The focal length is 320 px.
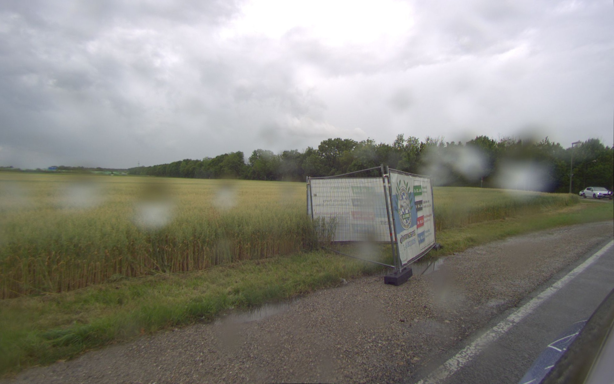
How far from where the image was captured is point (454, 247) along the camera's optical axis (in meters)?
8.72

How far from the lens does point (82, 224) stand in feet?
19.1

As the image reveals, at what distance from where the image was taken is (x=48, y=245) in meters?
5.07

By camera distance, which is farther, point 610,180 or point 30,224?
point 610,180

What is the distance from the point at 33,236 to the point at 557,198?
32.4m

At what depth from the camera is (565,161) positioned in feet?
198

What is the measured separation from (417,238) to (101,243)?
5927 mm

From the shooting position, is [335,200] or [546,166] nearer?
[335,200]

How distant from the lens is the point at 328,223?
351 inches

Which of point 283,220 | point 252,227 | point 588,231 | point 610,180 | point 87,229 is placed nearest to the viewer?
point 87,229

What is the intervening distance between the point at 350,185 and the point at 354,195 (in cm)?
28

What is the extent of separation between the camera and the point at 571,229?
12326mm

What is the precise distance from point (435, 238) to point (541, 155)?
232 feet

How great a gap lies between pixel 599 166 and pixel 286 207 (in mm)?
73906

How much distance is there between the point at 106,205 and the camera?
9.15 meters

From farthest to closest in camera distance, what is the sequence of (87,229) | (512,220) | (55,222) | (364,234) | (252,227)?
(512,220) > (364,234) > (252,227) > (55,222) > (87,229)

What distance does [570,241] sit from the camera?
9.73 m

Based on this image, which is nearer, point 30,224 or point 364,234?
point 30,224

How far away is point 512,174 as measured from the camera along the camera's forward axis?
6550cm

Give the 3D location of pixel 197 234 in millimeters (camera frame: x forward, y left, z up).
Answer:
(6522, 2163, -906)

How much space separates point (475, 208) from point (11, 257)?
54.6 ft

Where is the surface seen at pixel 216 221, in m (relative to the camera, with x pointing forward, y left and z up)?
(7.30, 2.00, -0.73)

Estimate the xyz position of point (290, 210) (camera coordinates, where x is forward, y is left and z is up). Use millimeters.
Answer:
(8578, 331, -569)
